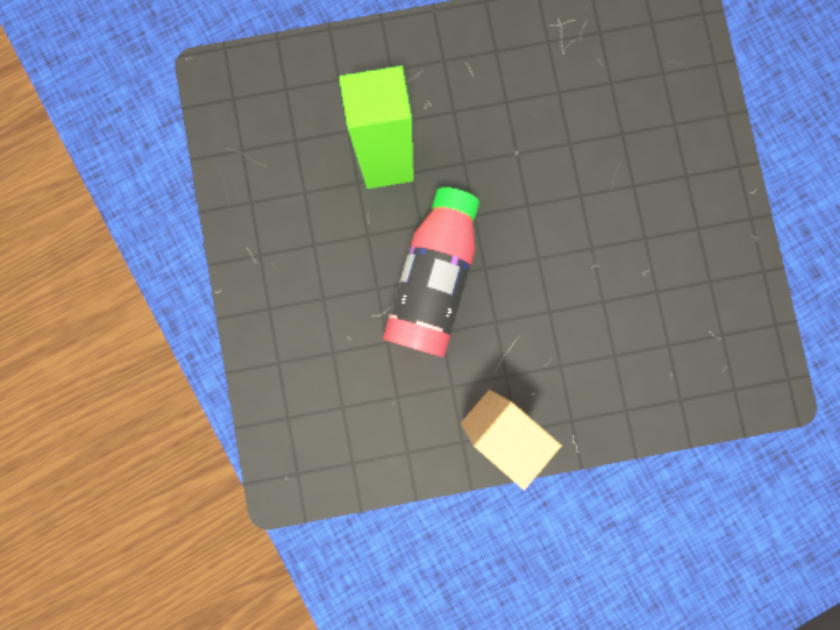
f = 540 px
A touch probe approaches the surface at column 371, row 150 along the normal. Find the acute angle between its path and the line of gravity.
90°.

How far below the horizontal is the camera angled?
86°.

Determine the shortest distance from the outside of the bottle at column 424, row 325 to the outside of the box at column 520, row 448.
4.0 centimeters.

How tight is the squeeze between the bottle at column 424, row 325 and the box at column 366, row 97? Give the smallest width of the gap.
2.1 centimeters.

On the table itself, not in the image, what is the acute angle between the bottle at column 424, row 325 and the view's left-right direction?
73°.

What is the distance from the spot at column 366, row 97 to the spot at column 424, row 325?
13.7 centimeters.

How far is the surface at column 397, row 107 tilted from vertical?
90°.

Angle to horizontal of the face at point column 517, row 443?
0°.

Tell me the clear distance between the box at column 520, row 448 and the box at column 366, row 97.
15.9 centimeters.

